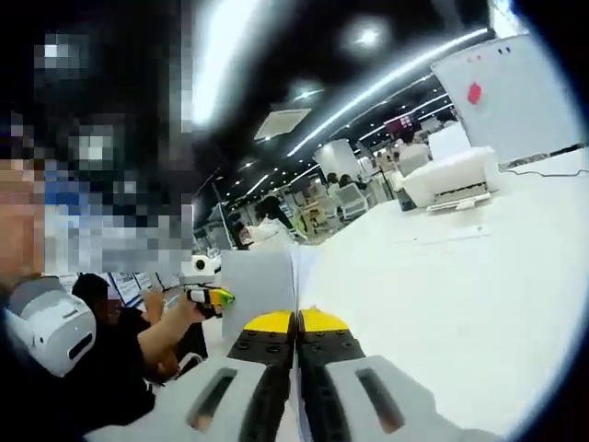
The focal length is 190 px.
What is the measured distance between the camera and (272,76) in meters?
2.064

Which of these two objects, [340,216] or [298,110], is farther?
[340,216]

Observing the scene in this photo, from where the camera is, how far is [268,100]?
2572 millimetres

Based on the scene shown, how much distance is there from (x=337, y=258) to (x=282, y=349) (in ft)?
1.985

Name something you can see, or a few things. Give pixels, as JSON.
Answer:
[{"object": "sheets", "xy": [262, 285]}]

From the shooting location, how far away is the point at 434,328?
0.620ft

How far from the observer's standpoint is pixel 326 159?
533.4cm

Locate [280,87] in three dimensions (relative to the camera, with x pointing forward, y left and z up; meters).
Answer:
(2.361, 0.224, 2.012)

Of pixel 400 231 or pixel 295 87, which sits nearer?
pixel 400 231

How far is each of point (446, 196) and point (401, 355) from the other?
2.163ft

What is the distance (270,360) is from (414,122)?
334.1 centimetres

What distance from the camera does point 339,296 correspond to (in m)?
0.419

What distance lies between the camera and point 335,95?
2.995 m

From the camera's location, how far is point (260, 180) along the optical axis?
5207mm

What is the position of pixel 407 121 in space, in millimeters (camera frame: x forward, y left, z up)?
(2341, -1740, 1596)

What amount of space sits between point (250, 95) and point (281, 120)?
34.66 inches

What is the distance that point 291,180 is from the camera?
17.289 feet
